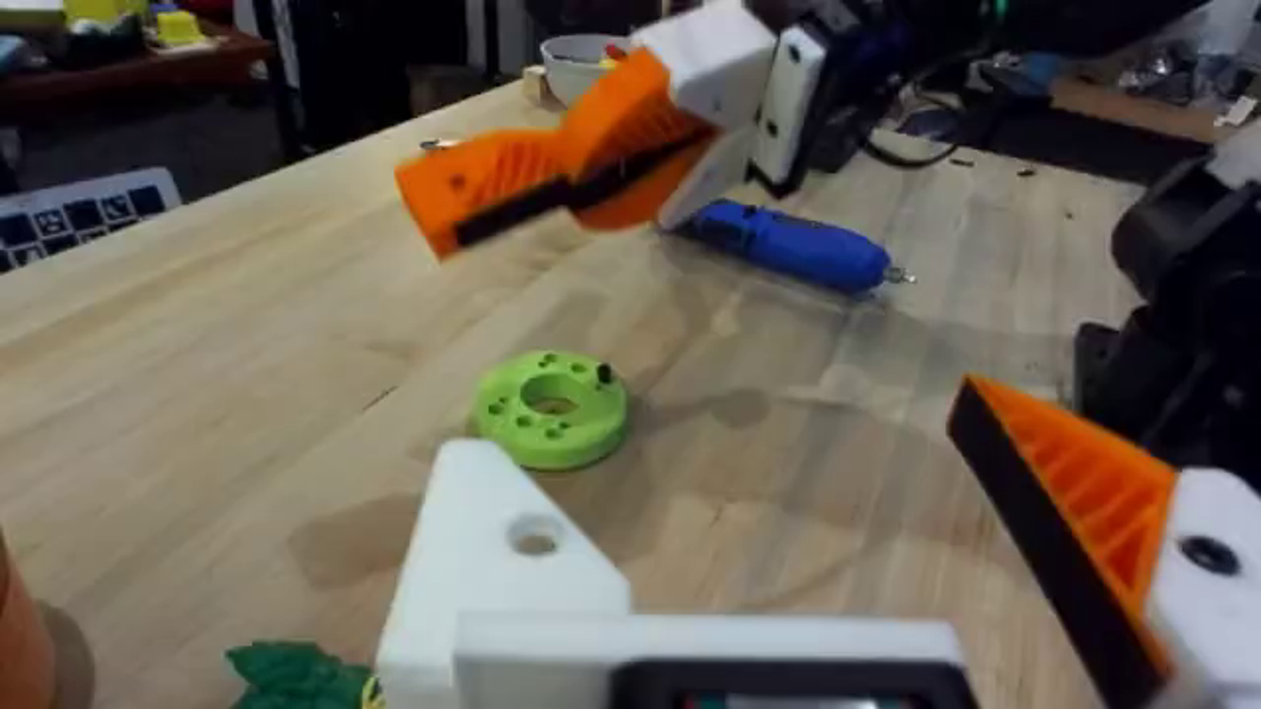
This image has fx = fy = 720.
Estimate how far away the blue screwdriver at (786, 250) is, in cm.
56.1
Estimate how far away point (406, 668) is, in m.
0.118
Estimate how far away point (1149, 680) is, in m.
0.125
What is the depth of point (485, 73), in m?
2.661
